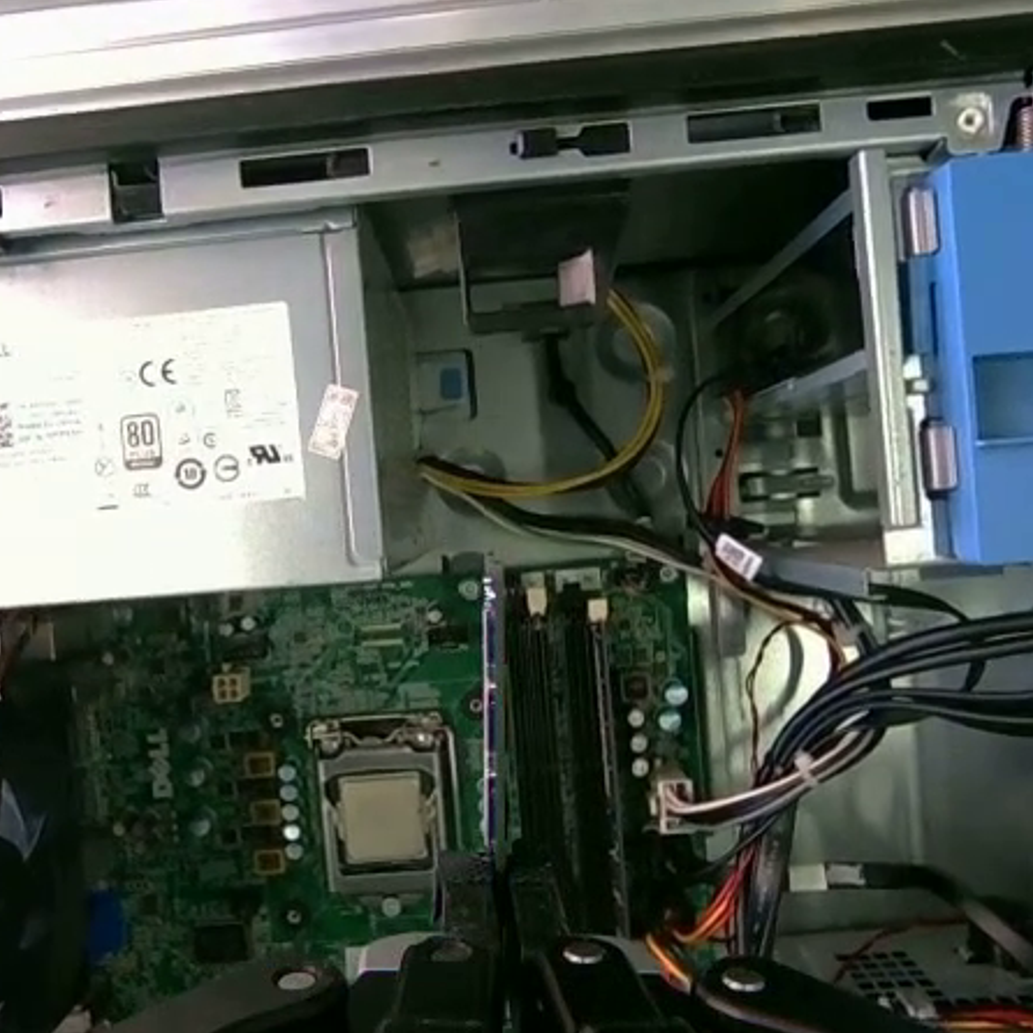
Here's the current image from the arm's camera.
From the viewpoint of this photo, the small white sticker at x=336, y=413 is 19.8 cm away.
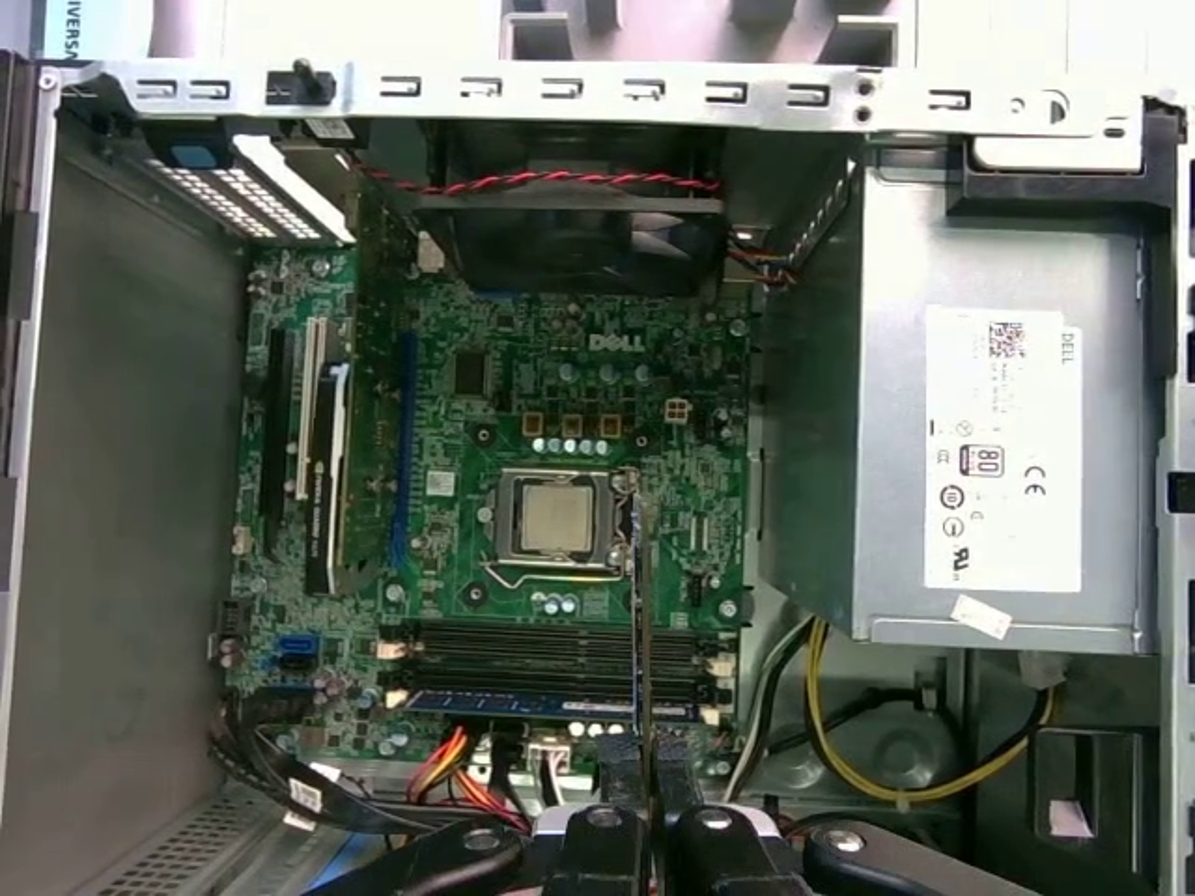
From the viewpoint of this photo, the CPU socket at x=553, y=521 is 34.3 cm away.
